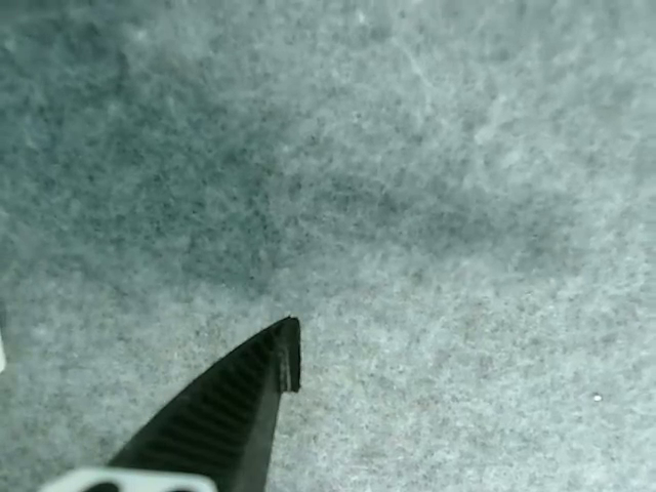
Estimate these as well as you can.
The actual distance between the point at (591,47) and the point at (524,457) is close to 12.2 centimeters.
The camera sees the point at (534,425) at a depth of 14.6 centimeters.
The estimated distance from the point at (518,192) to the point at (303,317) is 6.9 centimeters.
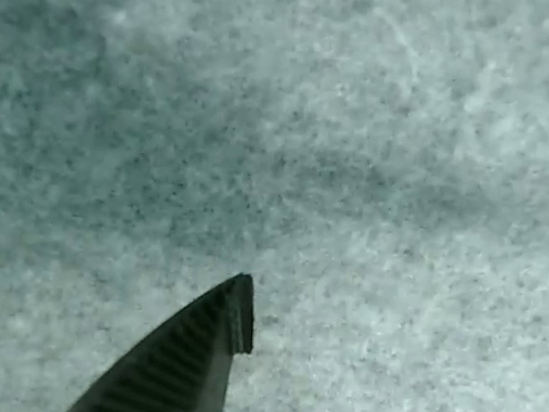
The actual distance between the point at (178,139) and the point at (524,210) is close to 9.2 centimeters.
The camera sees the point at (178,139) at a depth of 12.5 centimeters.
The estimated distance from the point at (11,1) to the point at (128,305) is 8.1 centimeters.
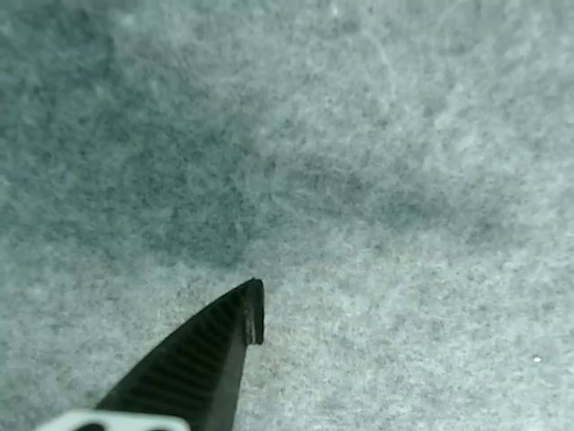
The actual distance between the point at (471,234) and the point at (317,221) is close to 4.8 centimeters.
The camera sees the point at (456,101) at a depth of 11.5 centimeters.
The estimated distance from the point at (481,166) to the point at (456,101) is 2.1 centimeters.
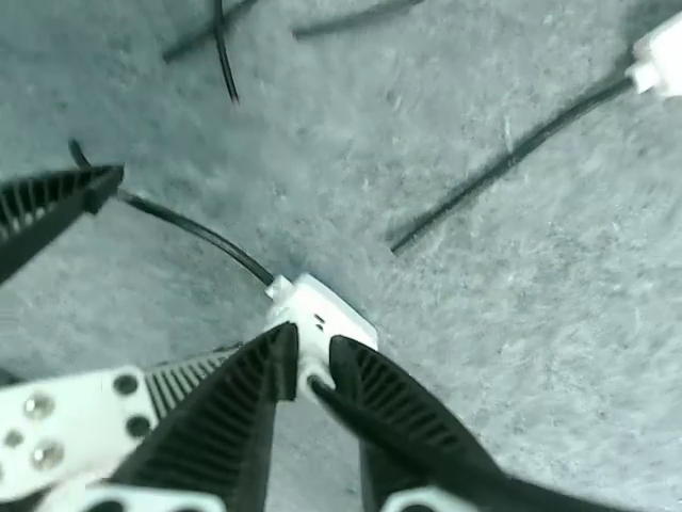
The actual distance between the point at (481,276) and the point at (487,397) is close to 6.4 centimeters.
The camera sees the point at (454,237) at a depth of 22.6 centimeters.
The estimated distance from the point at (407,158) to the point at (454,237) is 4.3 centimeters.
